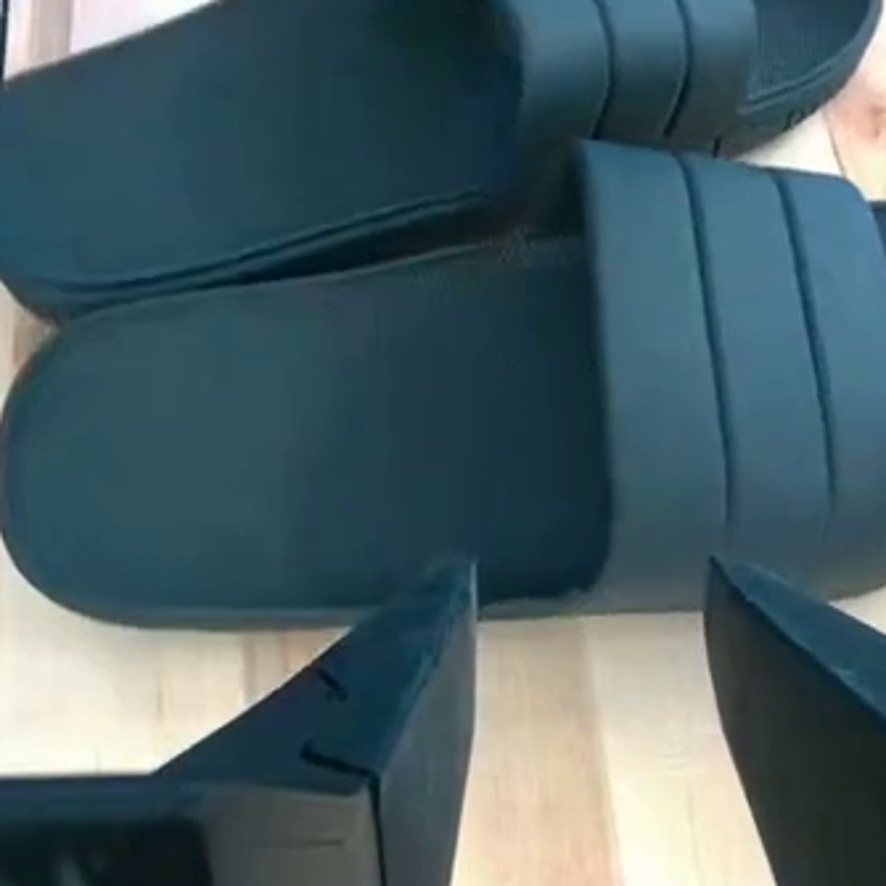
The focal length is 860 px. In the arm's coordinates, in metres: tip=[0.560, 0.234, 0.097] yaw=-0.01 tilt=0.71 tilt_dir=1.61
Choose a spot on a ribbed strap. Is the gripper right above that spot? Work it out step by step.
Ribbed strap: pixel (760, 392)
Spot straight below the gripper: (591, 670)
Offset right in the picture ≈ 0.030 m
Offset up in the picture ≈ 0.043 m
Picture right, in the arm's axes = (cos(yaw), sin(yaw)) = (cos(-0.01), sin(-0.01)) = (1.000, -0.010)
Picture up, in the arm's axes = (-sin(yaw), cos(yaw)) = (0.010, 1.000)
Move = offset right × picture right + offset up × picture up = 0.030 × (1.000, -0.010) + 0.043 × (0.010, 1.000) = (0.030, 0.043) m
Target = tip + move = (0.560, 0.234) + (0.030, 0.043) = (0.590, 0.277) m
Length of the move = √(0.030² + 0.043²) = 0.052 m
Lined up (within 0.02 m)? 0.052 ≥ 0.02, so no
